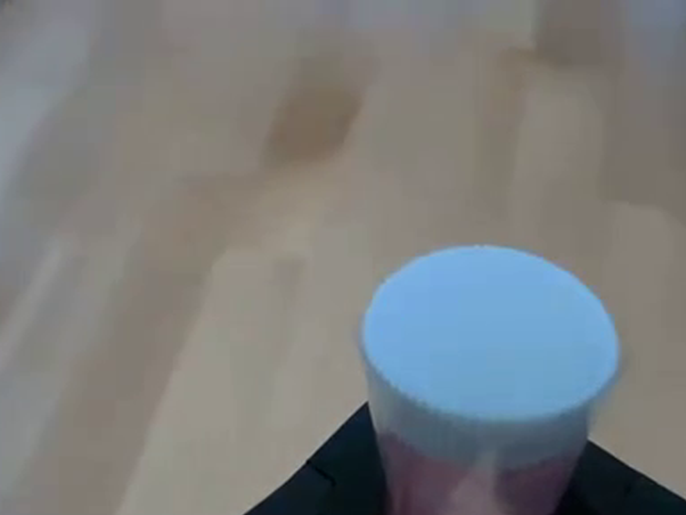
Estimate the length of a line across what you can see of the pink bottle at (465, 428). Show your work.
Physical size ~ 2.5 cm
Opposite edges: (367, 386), (569, 474)
Apparent size = sqrt((569 - 367)**2 + (474 - 386)**2) = 220 px
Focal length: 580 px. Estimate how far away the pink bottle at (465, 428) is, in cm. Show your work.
Distance = focal length * physical size / apparent size = 580 * 2.5 / 220 = 6.6 cm
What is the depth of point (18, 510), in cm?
23.9
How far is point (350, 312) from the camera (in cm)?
27.6
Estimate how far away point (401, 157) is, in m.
0.321
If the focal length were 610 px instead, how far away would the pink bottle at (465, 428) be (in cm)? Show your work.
Distance = focal length * physical size / apparent size = 610 * 2.5 / 220 = 6.9 cm
